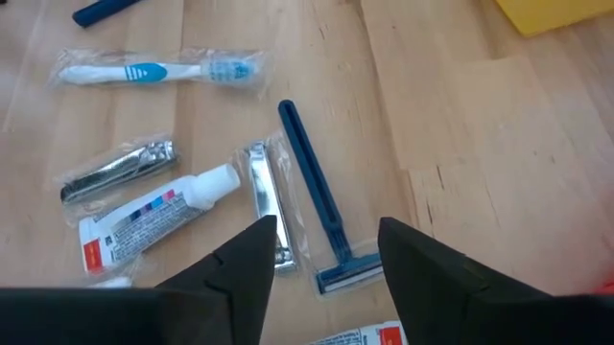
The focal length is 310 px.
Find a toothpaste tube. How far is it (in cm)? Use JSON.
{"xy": [118, 233], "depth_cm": 17.4}
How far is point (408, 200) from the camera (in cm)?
17.0
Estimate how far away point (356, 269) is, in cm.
15.5
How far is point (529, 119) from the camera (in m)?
0.177
